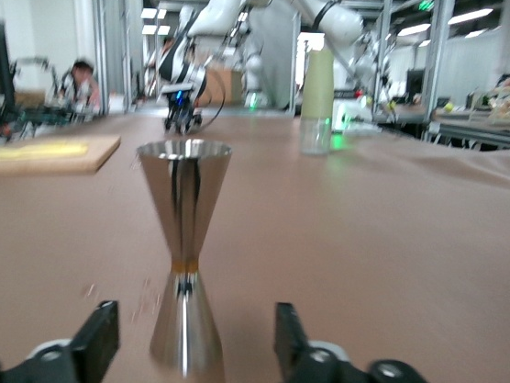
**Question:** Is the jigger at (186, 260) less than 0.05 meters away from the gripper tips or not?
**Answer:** Yes.

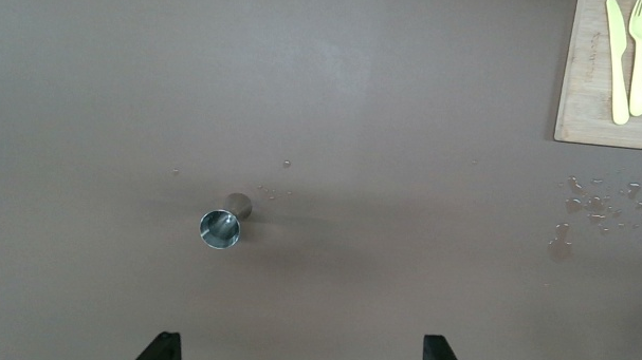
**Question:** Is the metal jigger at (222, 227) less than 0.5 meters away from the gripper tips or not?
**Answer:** Yes.

